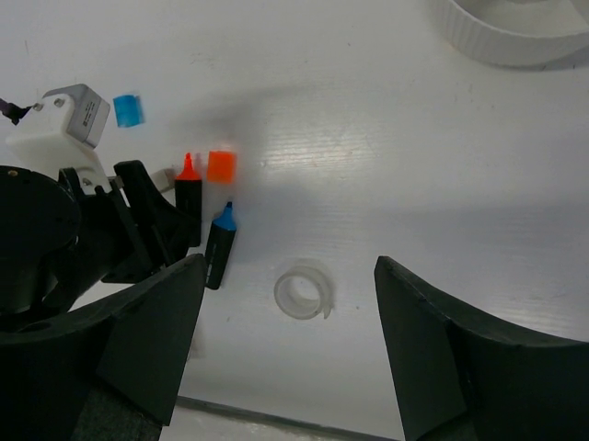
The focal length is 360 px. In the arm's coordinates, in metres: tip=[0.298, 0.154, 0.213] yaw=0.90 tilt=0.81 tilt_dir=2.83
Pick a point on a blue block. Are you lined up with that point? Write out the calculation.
Blue block: at (128, 109)
Going straight down, the gripper lands at: (371, 213)
Gap right in the picture ≈ -0.262 m
Gap up in the picture ≈ 0.106 m
Picture right, in the arm's axes = (cos(yaw), sin(yaw)) = (cos(0.90), sin(0.90)) = (0.622, 0.783)
Picture up, in the arm's axes = (-sin(yaw), cos(yaw)) = (-0.783, 0.622)
Move = gap right × picture right + gap up × picture up = -0.262 × (0.622, 0.783) + 0.106 × (-0.783, 0.622) = (-0.246, -0.139) m
Target = tip + move = (0.298, 0.154) + (-0.246, -0.139) = (0.052, 0.015) m
Length of the move = √((-0.246)² + (-0.139)²) = 0.283 m
Lined up (within 0.02 m)? 0.283 ≥ 0.02, so no
